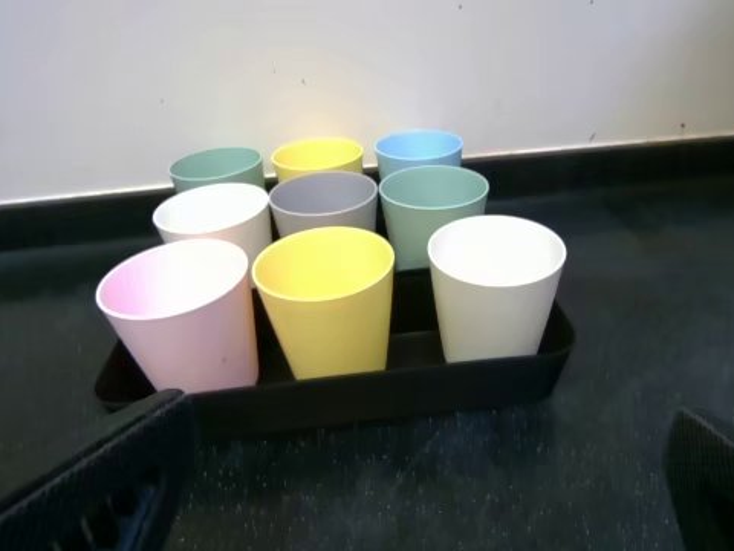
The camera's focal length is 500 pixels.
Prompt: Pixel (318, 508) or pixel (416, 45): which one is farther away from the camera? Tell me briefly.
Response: Pixel (416, 45) is farther.

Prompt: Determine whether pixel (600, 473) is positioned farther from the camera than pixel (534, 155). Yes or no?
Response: No.

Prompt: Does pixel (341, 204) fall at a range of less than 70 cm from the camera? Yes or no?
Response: Yes.

